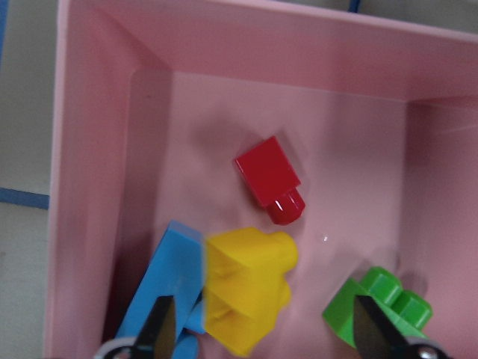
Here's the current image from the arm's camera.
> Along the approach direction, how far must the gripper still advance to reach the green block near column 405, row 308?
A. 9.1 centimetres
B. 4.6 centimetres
A. 9.1 centimetres
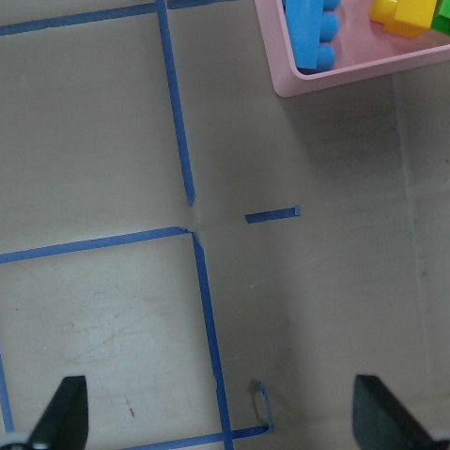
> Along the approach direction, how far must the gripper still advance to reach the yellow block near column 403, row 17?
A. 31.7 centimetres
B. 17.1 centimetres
A. 31.7 centimetres
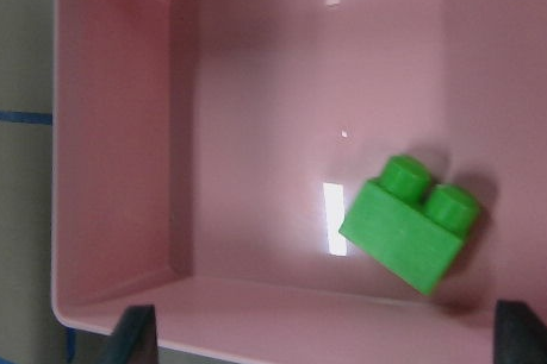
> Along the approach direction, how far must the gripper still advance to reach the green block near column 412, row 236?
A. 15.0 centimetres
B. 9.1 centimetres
A. 15.0 centimetres
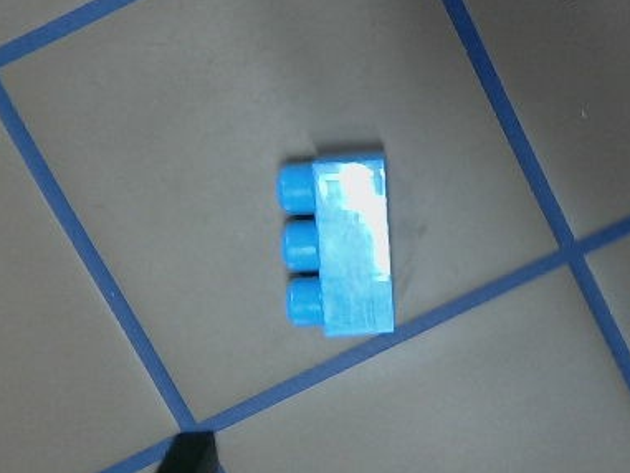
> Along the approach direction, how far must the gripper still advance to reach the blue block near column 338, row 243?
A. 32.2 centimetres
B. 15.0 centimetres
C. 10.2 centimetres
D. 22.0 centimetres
D. 22.0 centimetres
